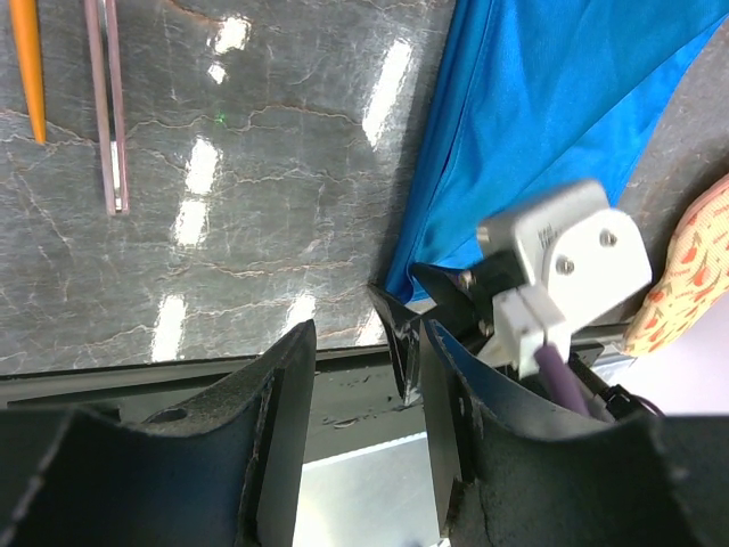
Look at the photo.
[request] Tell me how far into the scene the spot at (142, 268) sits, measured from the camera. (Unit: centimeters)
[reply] 22 centimeters
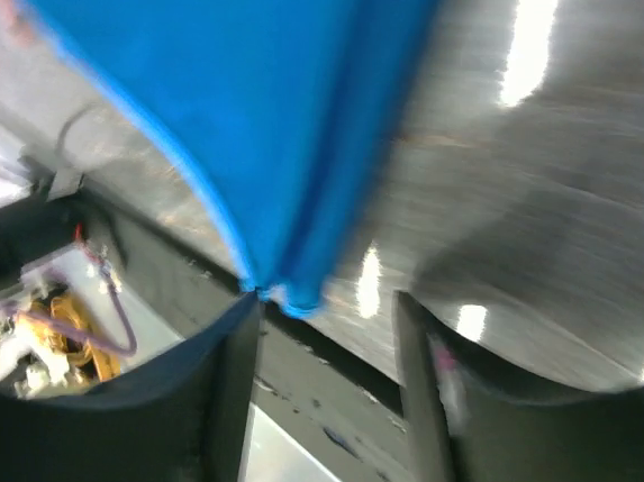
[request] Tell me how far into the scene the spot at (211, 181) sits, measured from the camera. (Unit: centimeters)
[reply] 20 centimeters
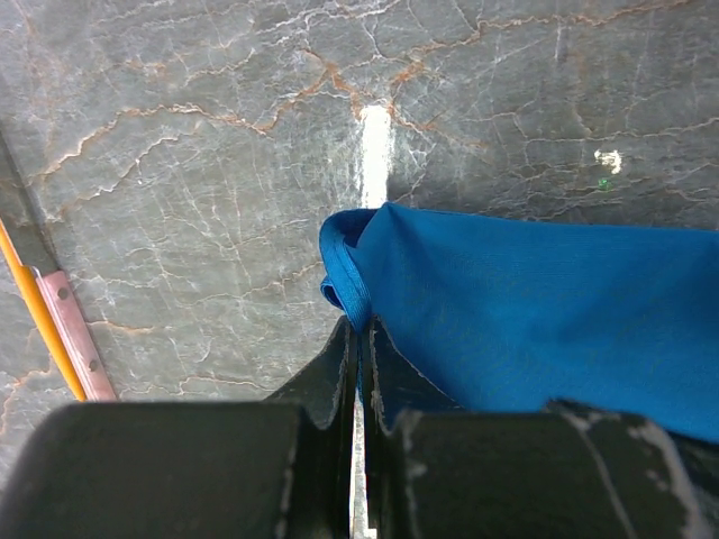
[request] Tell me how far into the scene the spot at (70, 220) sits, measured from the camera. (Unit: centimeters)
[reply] 22 centimeters
